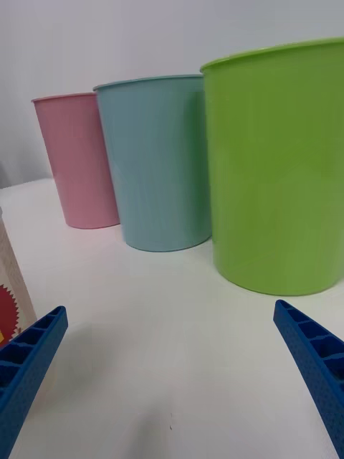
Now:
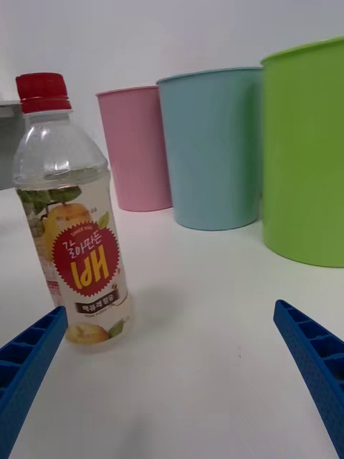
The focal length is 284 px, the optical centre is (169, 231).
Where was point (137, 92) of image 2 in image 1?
[77, 99]
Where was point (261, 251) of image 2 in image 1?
[212, 276]
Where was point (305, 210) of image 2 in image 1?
[254, 234]
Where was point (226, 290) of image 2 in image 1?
[167, 329]
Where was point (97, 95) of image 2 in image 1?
[34, 101]
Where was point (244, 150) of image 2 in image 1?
[192, 164]
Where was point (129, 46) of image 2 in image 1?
[78, 49]
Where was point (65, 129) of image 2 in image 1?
out of view
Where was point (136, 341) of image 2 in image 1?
[49, 408]
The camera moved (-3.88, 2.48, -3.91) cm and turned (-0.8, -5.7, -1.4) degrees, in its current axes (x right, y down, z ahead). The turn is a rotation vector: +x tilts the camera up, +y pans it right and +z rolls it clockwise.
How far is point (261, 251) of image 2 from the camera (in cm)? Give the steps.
Match in image 1: (212, 276)
Lens distortion: small
Corrected for the turn = (212, 276) rotated by (0.8, 5.7, 1.4) degrees = (240, 274)
Shift in y = 274 - 251 = 23 px
Pixels from centre = 274 - 231 = 43 px
Depth = (focal length × move down - pixels from centre × move ahead) / shift = (284 × 2.48 - 43 × (-3.91)) / 23 = (704.32 - (-168.13)) / 23 = 872.45 / 23 = 37.9 cm
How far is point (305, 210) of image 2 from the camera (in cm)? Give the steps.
Match in image 1: (254, 234)
Lens distortion: small
Corrected for the turn = (254, 234) rotated by (0.8, 5.7, 1.4) degrees = (286, 233)
Shift in y = 233 - 210 = 23 px
Pixels from centre = 233 - 231 = 2 px
Depth = (focal length × move down - pixels from centre × move ahead) / shift = (284 × 2.48 - 2 × (-3.91)) / 23 = (704.32 - (-7.82)) / 23 = 712.14 / 23 = 31.0 cm
